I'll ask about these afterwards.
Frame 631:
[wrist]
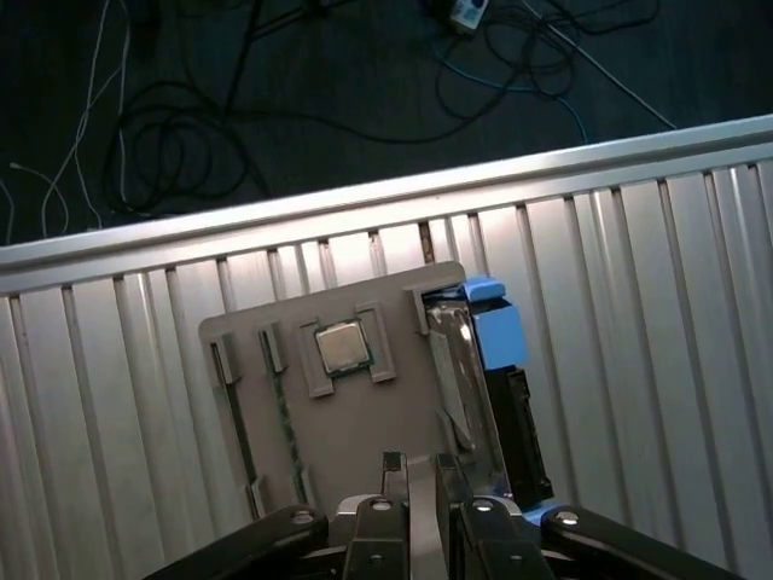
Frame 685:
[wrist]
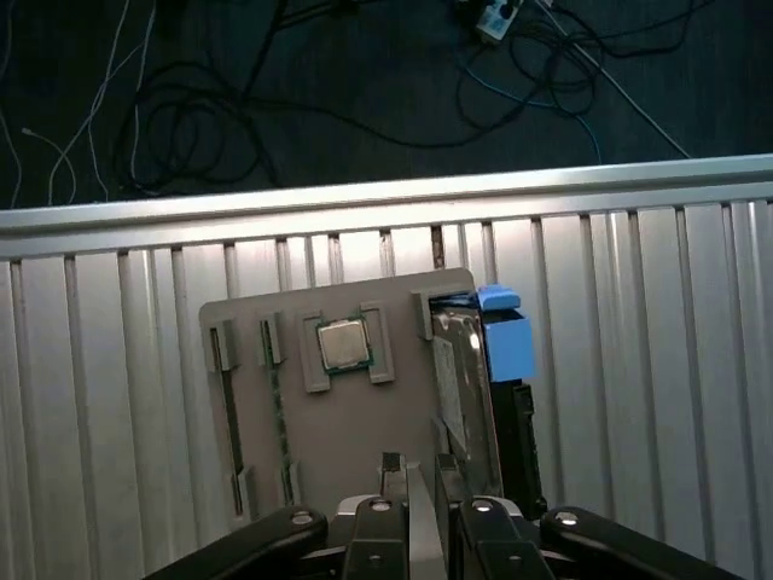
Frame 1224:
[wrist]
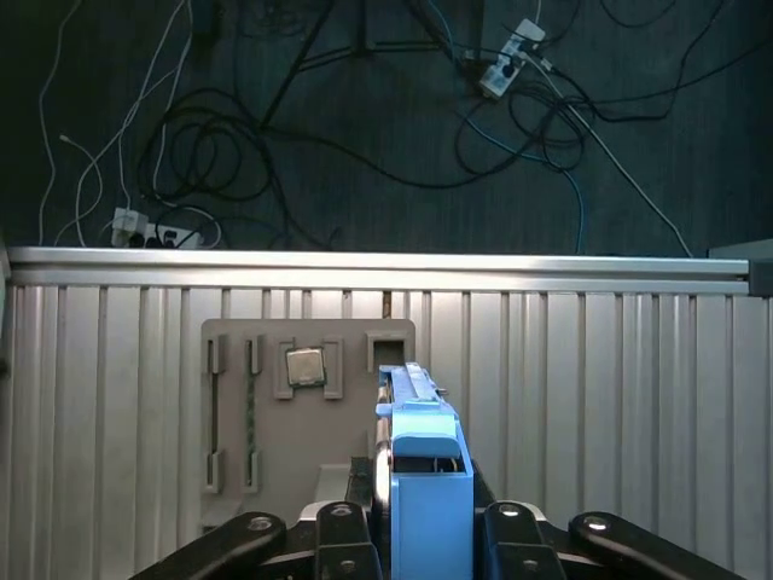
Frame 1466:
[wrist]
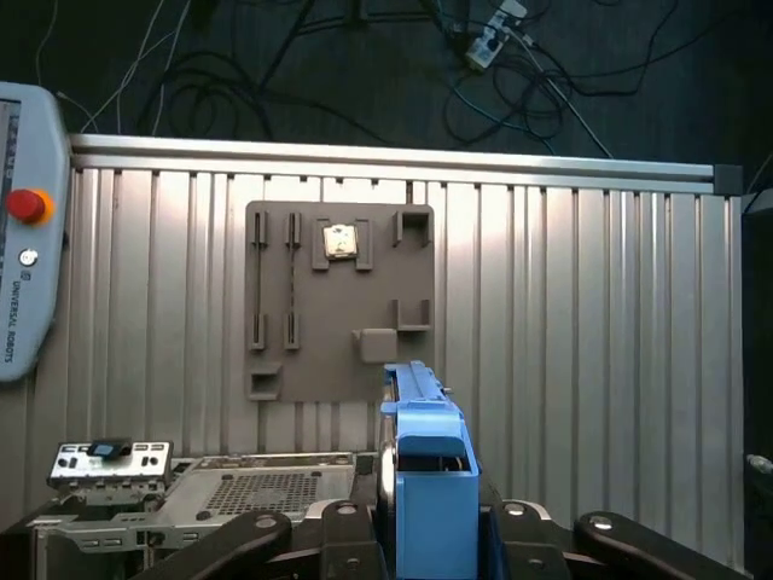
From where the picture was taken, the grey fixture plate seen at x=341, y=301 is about 527 mm away.
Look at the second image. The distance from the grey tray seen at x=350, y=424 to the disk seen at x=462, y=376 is 140 mm.
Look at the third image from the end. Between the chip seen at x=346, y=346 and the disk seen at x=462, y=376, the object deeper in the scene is the chip.
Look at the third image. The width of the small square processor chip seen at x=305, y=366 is 33 mm.
